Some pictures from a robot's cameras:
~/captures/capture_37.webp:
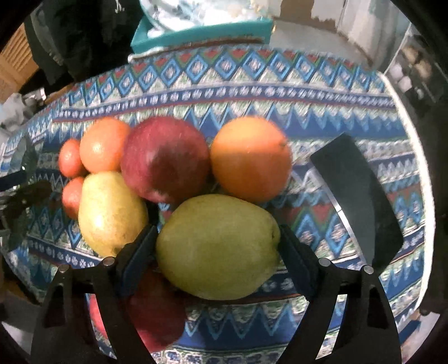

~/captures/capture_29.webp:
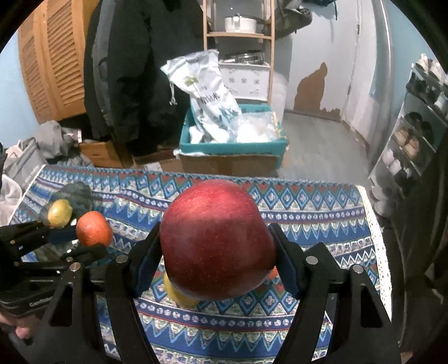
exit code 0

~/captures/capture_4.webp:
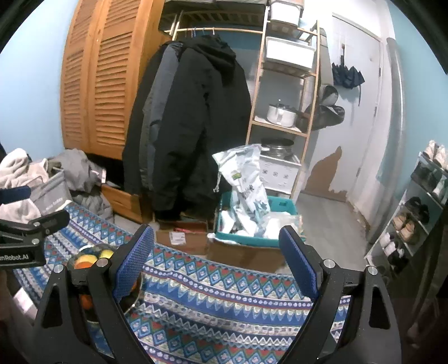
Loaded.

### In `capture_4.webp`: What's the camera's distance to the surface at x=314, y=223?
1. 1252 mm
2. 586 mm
1. 1252 mm

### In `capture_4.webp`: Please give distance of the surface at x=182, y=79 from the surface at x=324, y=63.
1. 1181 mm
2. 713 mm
2. 713 mm

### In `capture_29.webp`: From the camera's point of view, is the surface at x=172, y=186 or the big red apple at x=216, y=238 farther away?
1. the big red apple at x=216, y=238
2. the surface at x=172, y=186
2. the surface at x=172, y=186

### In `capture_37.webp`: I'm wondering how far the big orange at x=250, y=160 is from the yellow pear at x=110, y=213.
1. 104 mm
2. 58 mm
1. 104 mm

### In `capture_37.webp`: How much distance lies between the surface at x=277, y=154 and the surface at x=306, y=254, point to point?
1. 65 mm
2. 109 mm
1. 65 mm

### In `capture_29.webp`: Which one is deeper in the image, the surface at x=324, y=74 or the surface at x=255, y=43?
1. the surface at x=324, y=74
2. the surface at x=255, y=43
1. the surface at x=324, y=74

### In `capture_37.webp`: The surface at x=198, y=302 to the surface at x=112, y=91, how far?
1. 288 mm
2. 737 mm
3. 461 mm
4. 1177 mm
1. 288 mm

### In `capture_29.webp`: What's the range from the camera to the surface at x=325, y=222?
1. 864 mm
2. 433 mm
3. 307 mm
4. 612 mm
3. 307 mm

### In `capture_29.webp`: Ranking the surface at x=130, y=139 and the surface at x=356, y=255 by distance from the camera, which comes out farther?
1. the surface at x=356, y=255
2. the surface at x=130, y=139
2. the surface at x=130, y=139

